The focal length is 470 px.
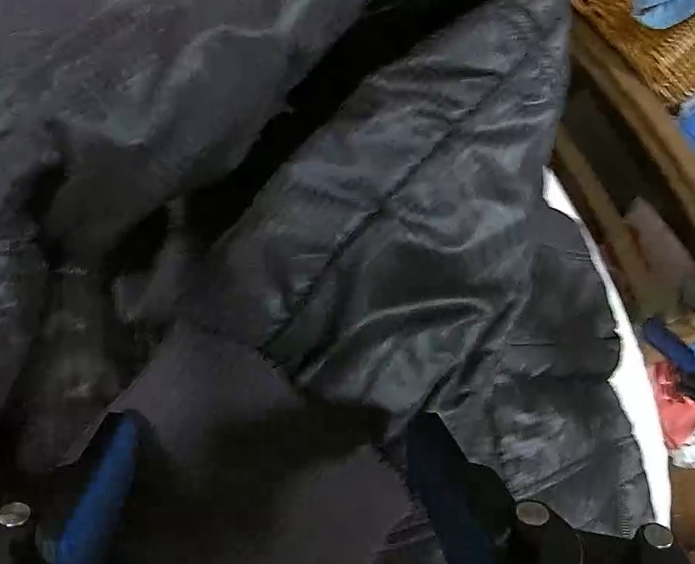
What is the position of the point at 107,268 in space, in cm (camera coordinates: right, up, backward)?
(-7.3, 0.4, -13.1)

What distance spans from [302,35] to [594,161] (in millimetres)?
1113

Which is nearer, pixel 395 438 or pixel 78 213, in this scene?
pixel 78 213

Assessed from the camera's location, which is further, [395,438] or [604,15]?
[604,15]

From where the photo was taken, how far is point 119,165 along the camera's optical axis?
0.098 metres

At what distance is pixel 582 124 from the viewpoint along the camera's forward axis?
1.034 m

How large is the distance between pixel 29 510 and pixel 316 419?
0.082 m

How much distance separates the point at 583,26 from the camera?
73.9cm

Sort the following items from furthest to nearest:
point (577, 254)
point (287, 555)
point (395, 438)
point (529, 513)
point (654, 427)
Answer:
point (654, 427) > point (577, 254) > point (395, 438) > point (287, 555) > point (529, 513)

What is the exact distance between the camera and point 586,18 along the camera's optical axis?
28.26 inches

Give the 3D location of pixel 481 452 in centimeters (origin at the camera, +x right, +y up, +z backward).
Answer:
(6.9, -8.4, -21.9)

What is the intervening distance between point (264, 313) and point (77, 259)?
5.9 cm

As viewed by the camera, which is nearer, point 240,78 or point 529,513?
point 529,513

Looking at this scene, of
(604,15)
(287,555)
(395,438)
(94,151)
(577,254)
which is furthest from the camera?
(604,15)

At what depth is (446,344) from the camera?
0.454ft

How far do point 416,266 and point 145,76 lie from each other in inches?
3.30

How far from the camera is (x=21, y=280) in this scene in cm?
9.8

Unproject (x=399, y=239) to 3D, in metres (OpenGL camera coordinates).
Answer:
(0.014, 0.011, -0.122)

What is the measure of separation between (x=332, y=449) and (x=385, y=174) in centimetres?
7.7

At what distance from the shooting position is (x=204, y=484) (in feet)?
0.368

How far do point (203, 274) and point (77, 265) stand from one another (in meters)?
0.041

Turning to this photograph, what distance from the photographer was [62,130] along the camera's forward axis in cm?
9.0

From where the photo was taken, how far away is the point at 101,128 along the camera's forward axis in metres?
0.092
